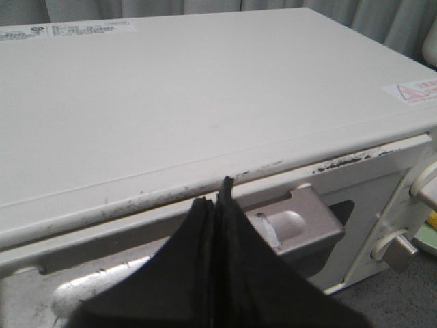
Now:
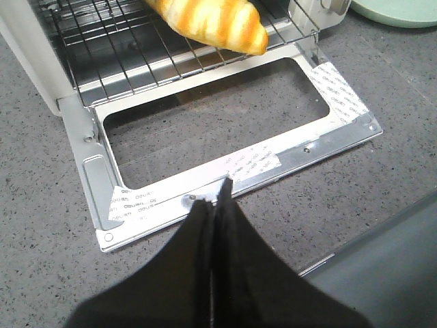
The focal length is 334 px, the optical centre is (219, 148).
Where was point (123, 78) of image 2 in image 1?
out of view
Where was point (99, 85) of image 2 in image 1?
out of view
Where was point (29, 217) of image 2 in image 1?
out of view
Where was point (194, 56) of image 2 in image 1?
out of view
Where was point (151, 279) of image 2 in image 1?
on the gripper
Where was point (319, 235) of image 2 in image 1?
out of view
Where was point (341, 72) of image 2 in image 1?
out of view
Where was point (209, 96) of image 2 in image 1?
out of view
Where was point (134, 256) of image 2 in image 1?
out of view
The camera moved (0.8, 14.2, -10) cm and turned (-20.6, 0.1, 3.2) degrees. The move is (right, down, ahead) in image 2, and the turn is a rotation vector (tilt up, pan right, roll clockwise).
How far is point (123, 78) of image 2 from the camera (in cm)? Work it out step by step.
In image 1: out of view, so can't triangulate
Estimated depth ≈ 35.4 cm
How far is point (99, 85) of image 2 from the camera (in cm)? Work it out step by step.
In image 1: out of view, so can't triangulate
Estimated depth ≈ 34.9 cm
